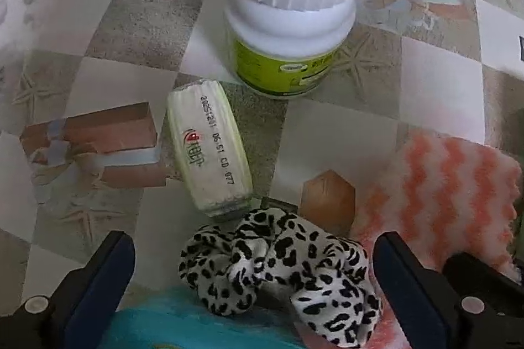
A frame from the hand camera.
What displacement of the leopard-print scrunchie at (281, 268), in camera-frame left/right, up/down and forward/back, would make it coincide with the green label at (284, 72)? 4 millimeters to the right, 75 millimeters up, 32 millimeters forward
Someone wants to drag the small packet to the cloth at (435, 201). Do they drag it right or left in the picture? right
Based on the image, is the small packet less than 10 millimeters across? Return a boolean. false
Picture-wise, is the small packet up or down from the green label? down
